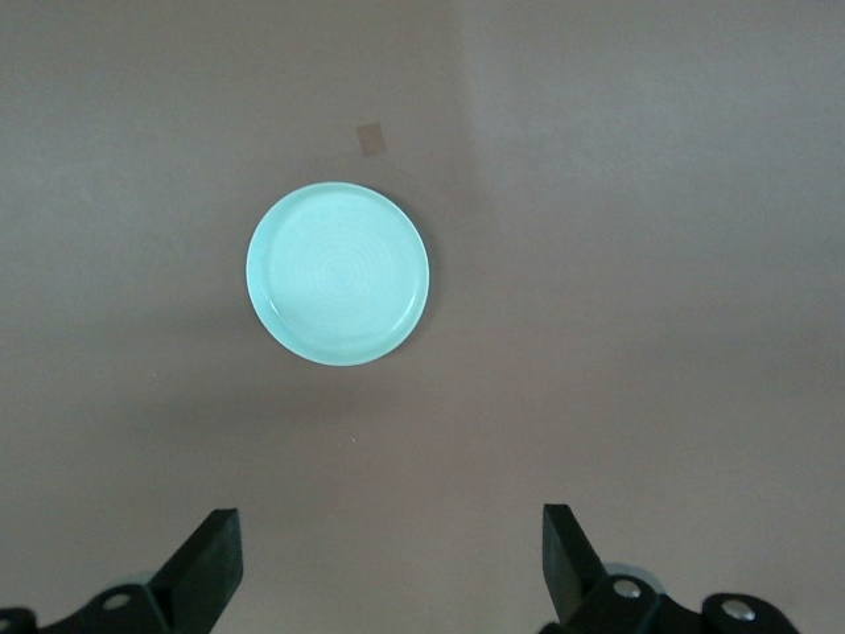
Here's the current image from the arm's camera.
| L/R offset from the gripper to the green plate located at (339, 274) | 79 millimetres to the left |
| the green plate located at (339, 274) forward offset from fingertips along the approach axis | 370 millimetres |
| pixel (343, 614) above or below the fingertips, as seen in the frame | below |
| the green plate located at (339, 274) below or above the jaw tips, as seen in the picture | above |
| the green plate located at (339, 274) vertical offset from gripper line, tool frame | 80 millimetres up |
